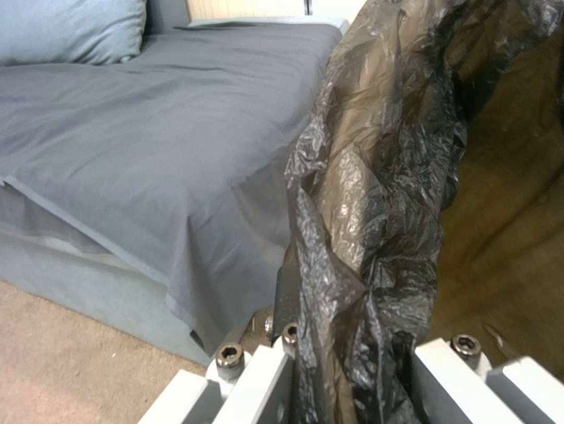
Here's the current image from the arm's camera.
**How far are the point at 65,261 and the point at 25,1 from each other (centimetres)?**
68.9cm

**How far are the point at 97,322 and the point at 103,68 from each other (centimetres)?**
49.0cm

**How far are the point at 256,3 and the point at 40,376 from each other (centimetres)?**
91.5cm

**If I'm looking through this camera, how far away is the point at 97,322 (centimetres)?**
70.5cm

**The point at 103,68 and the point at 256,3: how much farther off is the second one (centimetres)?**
18.4cm

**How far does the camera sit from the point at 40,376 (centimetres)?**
63.1cm

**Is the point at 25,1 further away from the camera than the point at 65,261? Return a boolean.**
true

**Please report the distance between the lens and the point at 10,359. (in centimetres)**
65.7cm

